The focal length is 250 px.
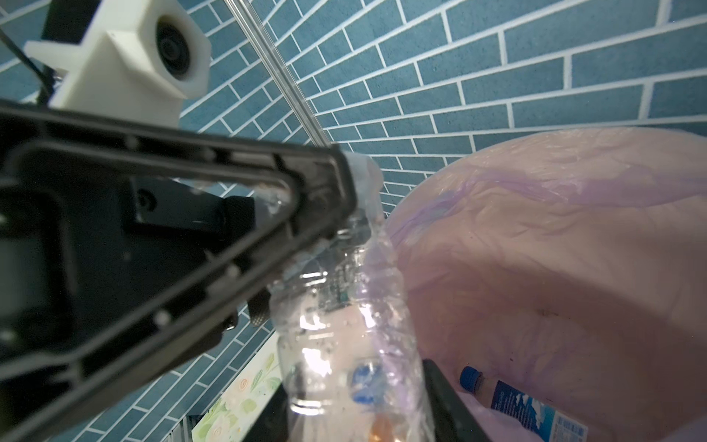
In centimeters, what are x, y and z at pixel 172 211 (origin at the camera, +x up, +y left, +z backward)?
(0.7, 7.4, -9.8)

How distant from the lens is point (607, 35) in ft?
0.767

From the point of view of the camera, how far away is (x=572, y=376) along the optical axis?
1.133 ft

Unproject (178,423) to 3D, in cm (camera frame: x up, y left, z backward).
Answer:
(-46.1, 46.6, -63.7)

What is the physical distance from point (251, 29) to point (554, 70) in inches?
23.30

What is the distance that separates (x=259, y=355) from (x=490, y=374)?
0.552 metres

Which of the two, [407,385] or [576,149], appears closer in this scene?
[407,385]

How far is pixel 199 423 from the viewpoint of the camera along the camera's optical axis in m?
0.615

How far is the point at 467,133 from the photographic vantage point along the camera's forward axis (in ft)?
1.333

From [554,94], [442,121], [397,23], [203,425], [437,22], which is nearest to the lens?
[554,94]

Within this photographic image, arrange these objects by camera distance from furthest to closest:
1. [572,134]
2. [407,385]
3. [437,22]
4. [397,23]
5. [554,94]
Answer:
[397,23], [437,22], [554,94], [572,134], [407,385]

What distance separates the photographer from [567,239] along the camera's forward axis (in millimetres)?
301

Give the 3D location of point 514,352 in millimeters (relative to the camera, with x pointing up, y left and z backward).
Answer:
(-180, -247, -397)

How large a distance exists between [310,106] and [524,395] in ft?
2.278

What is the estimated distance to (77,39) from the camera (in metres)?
0.083

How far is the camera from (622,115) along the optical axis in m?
0.265

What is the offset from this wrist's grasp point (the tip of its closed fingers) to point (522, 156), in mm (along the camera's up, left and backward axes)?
(127, -177, -175)

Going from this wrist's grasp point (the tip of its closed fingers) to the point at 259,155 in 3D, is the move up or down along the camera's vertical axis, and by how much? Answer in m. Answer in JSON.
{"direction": "up", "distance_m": 0.067}

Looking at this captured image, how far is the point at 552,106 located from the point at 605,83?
0.049m

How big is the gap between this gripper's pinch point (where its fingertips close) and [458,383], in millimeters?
356

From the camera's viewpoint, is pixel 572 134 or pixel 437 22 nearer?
pixel 572 134

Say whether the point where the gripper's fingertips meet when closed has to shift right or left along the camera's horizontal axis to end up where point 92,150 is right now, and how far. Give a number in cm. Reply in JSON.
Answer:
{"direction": "left", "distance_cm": 5.5}

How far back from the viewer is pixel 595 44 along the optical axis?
0.243 metres

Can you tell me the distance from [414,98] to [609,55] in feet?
0.795

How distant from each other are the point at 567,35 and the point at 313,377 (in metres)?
0.364

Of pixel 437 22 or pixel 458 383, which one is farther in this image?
pixel 458 383

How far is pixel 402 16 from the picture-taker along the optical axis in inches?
13.55
